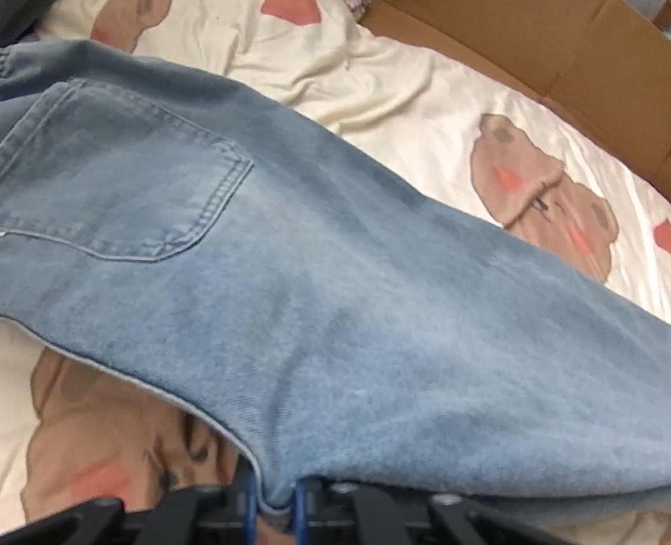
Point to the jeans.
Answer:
[275,303]

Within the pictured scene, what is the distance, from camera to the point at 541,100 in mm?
652

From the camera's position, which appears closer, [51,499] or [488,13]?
[51,499]

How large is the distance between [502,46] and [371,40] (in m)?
0.31

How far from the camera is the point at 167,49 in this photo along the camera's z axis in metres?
0.38

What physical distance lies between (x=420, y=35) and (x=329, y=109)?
0.31 meters

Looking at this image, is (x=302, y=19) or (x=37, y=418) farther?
(x=302, y=19)

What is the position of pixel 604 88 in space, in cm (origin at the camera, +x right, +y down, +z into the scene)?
(44.4, -31.3, 62.9)

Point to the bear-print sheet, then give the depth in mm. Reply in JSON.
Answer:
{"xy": [409, 99], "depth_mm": 467}

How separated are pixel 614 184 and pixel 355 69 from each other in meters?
0.36

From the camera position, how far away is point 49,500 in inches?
7.46

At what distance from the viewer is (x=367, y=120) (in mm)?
429

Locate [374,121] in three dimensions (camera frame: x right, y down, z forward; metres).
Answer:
(0.040, -0.145, 0.431)

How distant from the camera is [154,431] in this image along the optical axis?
0.22 metres

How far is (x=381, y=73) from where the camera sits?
48.0 centimetres

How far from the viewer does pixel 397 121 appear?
441 mm

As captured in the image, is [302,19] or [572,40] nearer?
[302,19]

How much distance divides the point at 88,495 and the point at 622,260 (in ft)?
1.79

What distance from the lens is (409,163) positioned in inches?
16.26
